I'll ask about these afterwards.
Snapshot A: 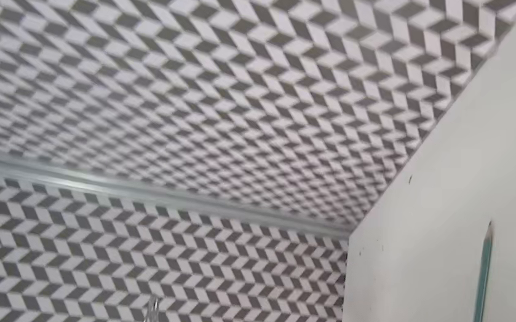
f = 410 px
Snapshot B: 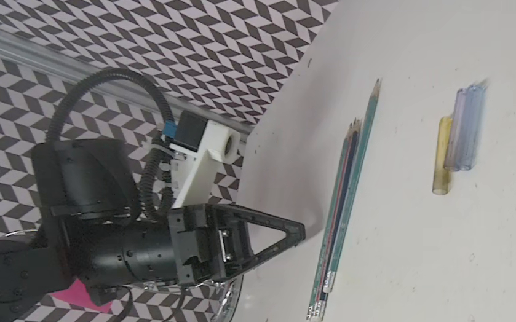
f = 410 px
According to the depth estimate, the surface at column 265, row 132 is 0.726 meters from the camera.
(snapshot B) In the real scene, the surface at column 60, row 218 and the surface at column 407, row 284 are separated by 0.315 meters, point to point.
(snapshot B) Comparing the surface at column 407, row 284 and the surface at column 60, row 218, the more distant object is the surface at column 60, row 218.
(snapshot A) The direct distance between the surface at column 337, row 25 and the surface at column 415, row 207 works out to 0.215 meters.
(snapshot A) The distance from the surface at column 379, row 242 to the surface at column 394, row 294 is 0.113 meters.
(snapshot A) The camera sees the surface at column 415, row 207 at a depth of 0.496 meters.
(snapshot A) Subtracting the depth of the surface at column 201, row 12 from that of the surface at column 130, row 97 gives 0.162 meters.
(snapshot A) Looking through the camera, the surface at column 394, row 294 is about 0.507 meters away.
